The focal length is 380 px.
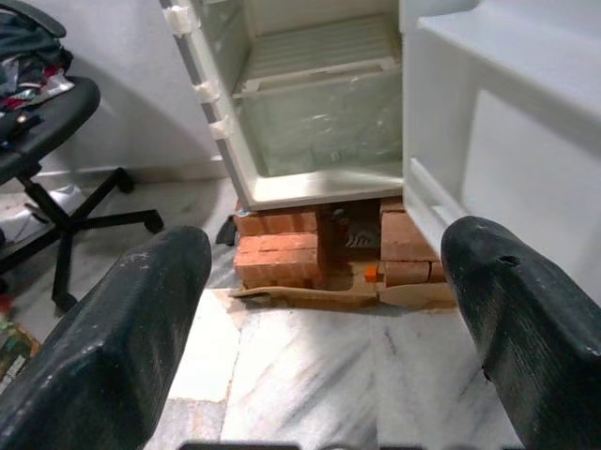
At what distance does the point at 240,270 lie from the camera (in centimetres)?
88.7

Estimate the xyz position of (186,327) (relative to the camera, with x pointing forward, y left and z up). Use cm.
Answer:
(8.8, 2.7, -2.3)

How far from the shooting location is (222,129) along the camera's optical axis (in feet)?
2.35

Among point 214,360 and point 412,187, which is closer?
point 412,187

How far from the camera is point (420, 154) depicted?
1.855 feet

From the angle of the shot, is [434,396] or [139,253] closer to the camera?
[139,253]

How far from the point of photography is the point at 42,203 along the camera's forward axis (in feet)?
3.54

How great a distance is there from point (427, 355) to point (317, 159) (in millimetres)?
478

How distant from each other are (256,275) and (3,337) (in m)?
0.57

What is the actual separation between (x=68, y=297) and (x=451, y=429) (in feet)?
3.21

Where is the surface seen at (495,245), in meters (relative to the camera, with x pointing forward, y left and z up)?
(0.079, -0.040, -0.004)

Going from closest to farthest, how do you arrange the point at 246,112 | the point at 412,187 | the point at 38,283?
the point at 412,187 < the point at 246,112 < the point at 38,283

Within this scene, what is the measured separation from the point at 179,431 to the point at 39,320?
22.00 inches

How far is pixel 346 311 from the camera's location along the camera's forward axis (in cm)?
87.9

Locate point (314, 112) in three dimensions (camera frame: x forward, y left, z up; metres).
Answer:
(0.780, -0.022, 0.236)

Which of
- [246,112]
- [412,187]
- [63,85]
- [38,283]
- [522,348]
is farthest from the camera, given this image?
[38,283]

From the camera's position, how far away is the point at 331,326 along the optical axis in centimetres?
86.1

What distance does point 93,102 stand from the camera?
954 millimetres

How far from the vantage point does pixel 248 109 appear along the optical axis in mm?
775

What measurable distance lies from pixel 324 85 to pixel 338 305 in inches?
19.14

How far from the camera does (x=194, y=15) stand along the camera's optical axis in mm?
605

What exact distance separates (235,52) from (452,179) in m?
0.50

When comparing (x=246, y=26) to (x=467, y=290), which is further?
(x=246, y=26)
